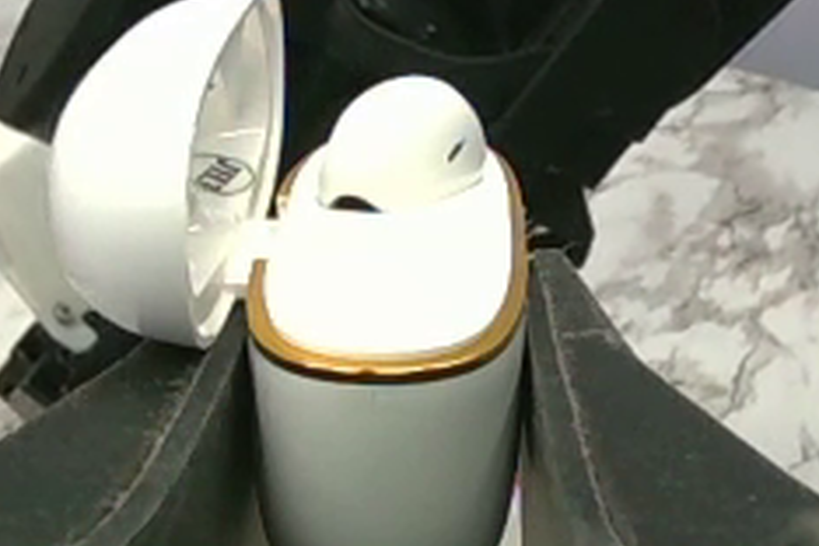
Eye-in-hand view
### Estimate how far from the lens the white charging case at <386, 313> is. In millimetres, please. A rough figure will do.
108

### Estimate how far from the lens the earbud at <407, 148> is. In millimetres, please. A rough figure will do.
130

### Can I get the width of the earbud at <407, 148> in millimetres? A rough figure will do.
15

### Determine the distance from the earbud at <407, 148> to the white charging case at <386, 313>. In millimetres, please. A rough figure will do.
25

